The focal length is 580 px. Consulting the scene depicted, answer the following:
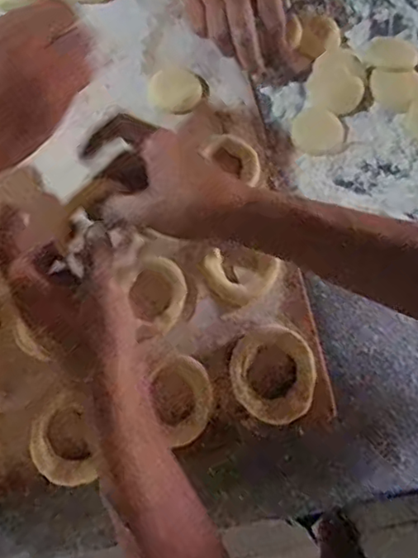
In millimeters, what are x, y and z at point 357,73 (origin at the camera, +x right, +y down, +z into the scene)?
(138, -191, 518)

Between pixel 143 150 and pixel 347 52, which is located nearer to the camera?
pixel 143 150

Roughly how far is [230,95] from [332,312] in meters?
0.211

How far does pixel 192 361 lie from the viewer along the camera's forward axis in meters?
0.454

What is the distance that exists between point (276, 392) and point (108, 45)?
34.9cm

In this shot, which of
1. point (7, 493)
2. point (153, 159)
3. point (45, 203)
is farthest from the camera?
point (45, 203)

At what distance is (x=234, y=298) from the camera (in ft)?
1.526

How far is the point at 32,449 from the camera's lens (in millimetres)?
436

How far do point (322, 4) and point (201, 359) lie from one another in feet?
1.194

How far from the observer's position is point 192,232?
388 millimetres

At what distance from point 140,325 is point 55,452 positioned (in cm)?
10.7

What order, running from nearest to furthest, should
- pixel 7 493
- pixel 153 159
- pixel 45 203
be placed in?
pixel 153 159 < pixel 7 493 < pixel 45 203

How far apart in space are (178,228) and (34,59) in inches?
5.74

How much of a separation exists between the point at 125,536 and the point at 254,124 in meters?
0.336

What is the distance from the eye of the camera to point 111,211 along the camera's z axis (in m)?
0.398

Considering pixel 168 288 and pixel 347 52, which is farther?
pixel 347 52

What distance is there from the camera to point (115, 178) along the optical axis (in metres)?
0.409

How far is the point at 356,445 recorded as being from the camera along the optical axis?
45.4 cm

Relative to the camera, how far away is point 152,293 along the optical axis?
463 millimetres

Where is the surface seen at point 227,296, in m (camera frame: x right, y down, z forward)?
(0.014, 0.012, 0.466)

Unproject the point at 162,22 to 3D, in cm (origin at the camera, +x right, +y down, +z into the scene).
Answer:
(-4.6, -24.9, 53.3)

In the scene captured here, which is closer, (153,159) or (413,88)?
(153,159)

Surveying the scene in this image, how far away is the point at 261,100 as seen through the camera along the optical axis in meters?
0.523
